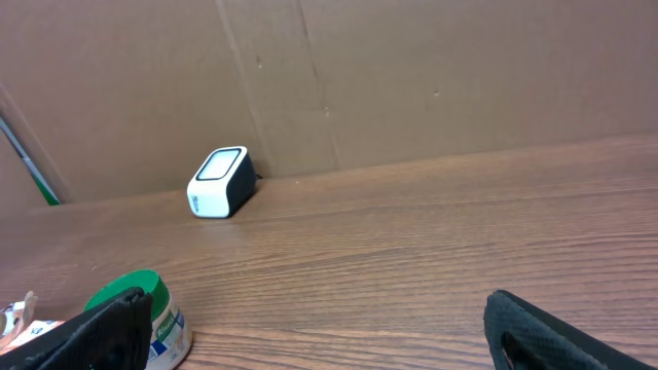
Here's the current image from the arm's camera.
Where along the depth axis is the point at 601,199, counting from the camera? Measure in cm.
39.4 cm

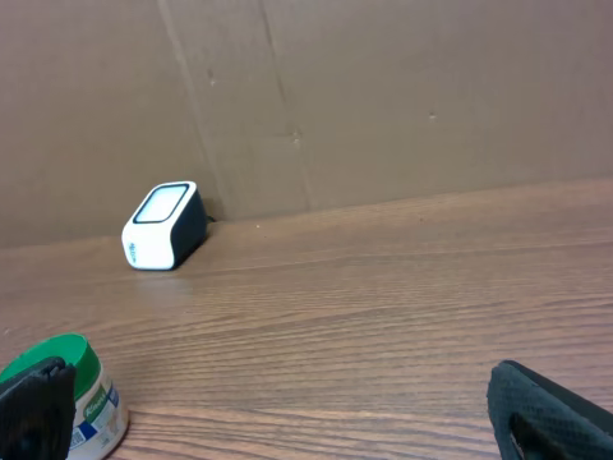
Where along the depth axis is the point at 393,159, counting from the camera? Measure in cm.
59.5 cm

